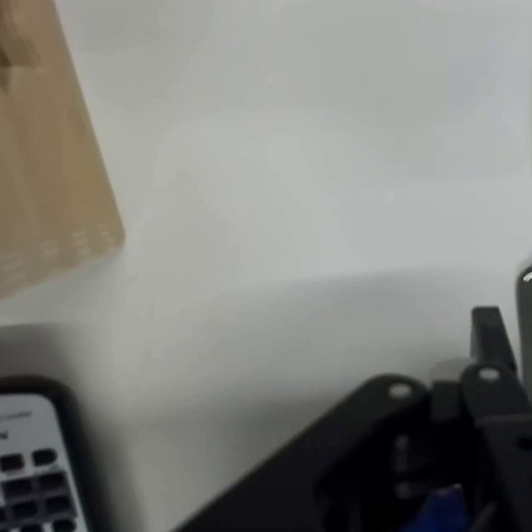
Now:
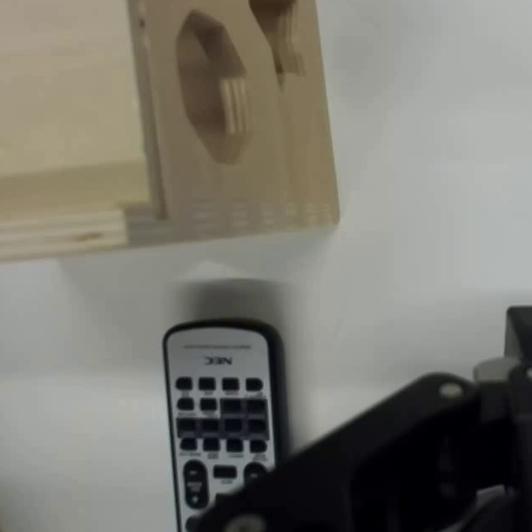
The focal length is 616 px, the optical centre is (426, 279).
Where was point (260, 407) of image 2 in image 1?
[58, 481]
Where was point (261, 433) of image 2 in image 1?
[66, 511]
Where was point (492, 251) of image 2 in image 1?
[317, 253]
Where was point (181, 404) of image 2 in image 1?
out of view
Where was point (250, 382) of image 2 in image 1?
[38, 455]
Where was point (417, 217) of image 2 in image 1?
[223, 224]
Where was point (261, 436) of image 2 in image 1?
[67, 514]
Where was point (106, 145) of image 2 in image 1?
out of view
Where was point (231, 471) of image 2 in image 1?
out of view
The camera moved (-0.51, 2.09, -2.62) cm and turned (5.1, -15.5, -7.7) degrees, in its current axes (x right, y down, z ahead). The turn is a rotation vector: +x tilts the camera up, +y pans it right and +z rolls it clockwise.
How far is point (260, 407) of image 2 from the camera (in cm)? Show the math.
Same point in image 1: (58, 481)
Lens distortion: small
Corrected for the turn = (58, 481) rotated by (-5.1, 15.5, 7.7) degrees = (226, 479)
Shift in y = 479 − 407 = 72 px
Pixels from centre = 479 − 279 = 200 px
Depth = (focal length × move down − pixels from centre × move ahead) / shift = (616 × 2.09 − 200 × (-2.62)) / 72 = (1287.44 − (-524)) / 72 = 1811.44 / 72 = 25.2 cm
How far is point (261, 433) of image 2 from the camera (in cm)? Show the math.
Same point in image 1: (66, 511)
Lens distortion: small
Corrected for the turn = (66, 511) rotated by (-5.1, 15.5, 7.7) degrees = (227, 509)
Shift in y = 509 − 433 = 76 px
Pixels from centre = 509 − 279 = 230 px
Depth = (focal length × move down − pixels from centre × move ahead) / shift = (616 × 2.09 − 230 × (-2.62)) / 76 = (1287.44 − (-602.6)) / 76 = 1890.04 / 76 = 24.9 cm
